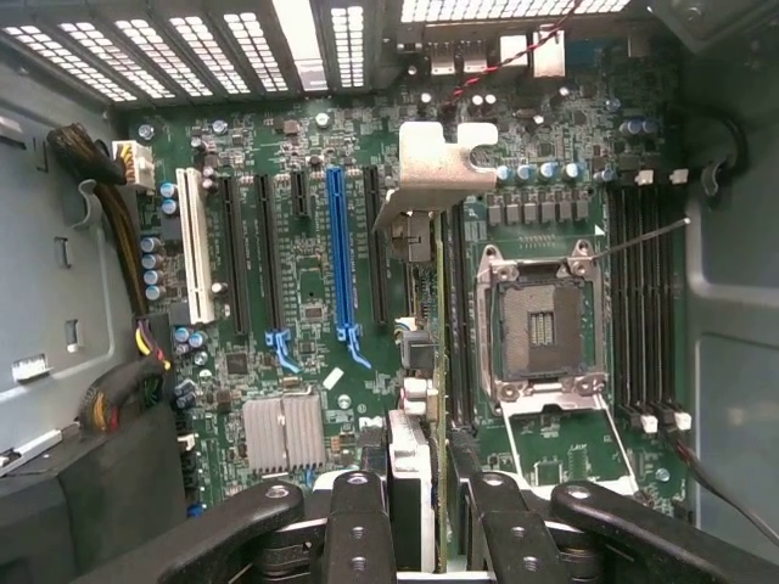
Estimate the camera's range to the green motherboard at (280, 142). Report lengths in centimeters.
27.4 cm
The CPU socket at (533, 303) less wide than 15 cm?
Yes
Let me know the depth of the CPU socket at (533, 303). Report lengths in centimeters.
28.5 cm
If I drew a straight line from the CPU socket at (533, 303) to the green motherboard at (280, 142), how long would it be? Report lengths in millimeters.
175 mm
